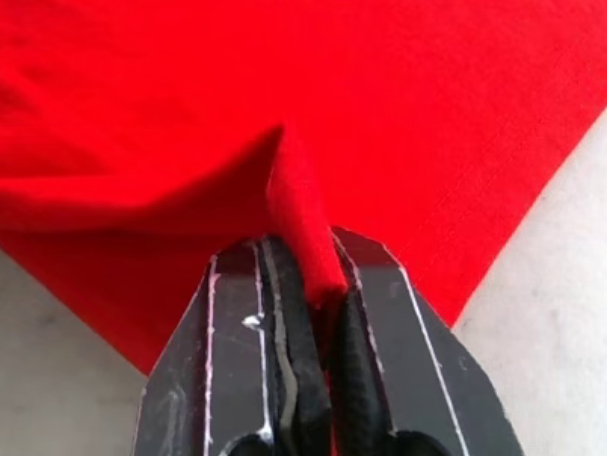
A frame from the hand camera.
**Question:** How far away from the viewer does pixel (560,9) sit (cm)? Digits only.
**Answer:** 16

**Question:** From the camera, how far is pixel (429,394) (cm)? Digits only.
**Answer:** 6

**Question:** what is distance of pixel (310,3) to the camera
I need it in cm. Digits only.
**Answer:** 15

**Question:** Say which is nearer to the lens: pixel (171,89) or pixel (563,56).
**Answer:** pixel (171,89)

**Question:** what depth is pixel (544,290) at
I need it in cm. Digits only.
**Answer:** 14

